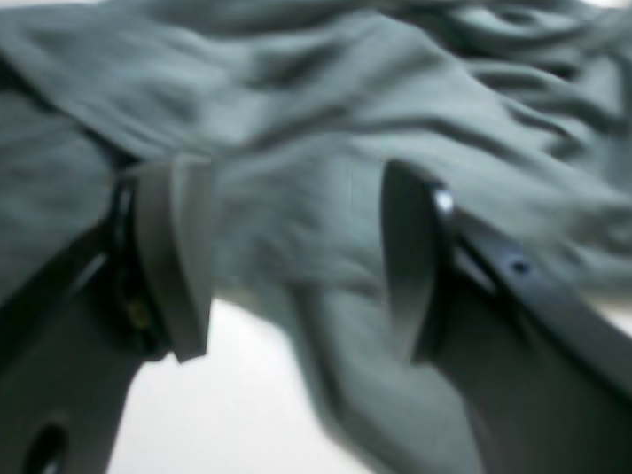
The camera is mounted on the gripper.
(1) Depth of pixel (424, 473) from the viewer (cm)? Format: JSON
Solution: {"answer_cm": 23.7}
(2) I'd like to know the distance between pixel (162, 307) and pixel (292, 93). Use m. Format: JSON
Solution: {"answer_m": 0.223}
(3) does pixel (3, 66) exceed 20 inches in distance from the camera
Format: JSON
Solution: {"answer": false}
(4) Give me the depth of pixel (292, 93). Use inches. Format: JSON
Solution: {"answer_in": 11.4}
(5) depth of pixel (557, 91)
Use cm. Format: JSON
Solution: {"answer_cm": 32.4}
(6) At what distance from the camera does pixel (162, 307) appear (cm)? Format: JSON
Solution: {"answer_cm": 8.9}
